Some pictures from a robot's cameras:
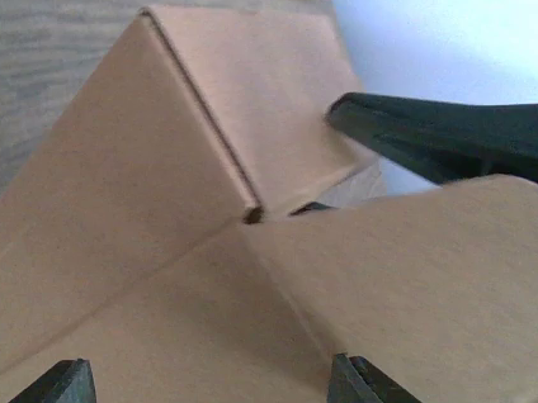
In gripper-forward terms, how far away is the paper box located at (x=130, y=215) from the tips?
1.4 inches.
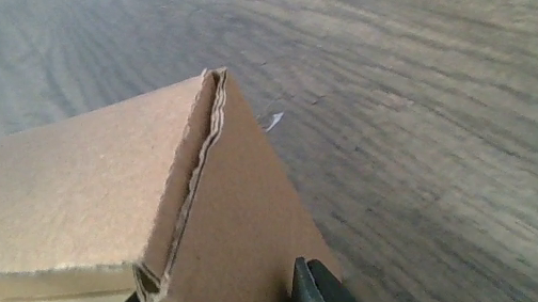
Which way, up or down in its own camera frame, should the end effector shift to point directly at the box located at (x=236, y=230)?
Shift up.
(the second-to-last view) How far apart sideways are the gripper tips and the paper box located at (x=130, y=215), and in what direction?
It comes to 0.8 inches left.
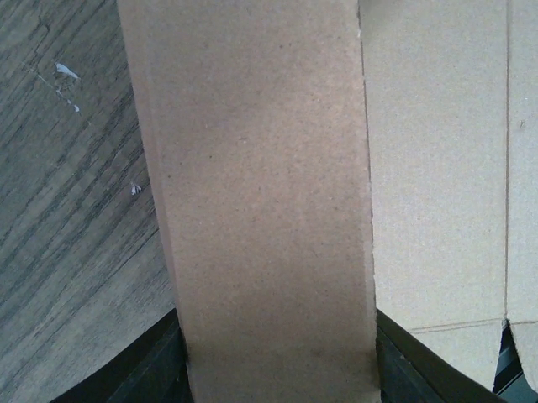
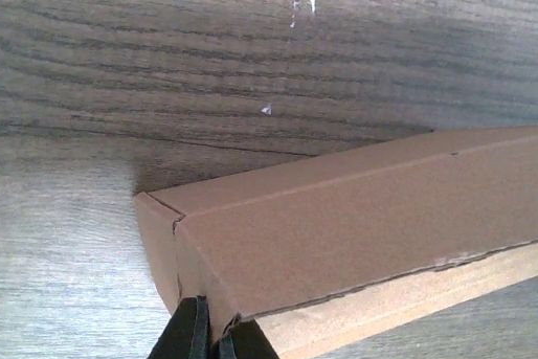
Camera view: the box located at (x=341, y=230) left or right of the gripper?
My answer: right.
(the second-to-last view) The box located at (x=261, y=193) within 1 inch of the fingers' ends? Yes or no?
no
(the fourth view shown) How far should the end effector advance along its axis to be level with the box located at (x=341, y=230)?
Looks like 0.6 inches.
